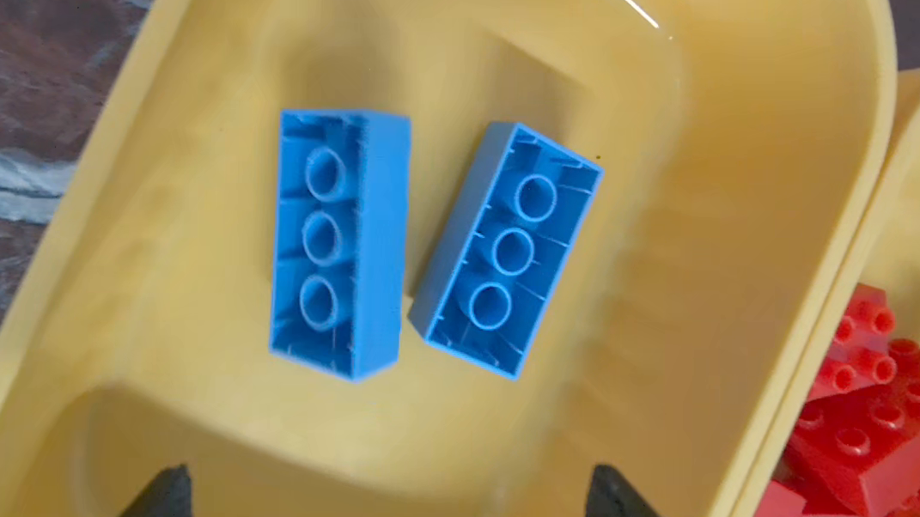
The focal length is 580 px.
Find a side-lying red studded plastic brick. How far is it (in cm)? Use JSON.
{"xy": [880, 439], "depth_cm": 19.7}
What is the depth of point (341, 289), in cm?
15.2
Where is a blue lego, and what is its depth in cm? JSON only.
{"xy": [530, 185], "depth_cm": 17.4}
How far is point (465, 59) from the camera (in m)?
0.182
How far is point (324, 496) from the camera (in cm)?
18.4
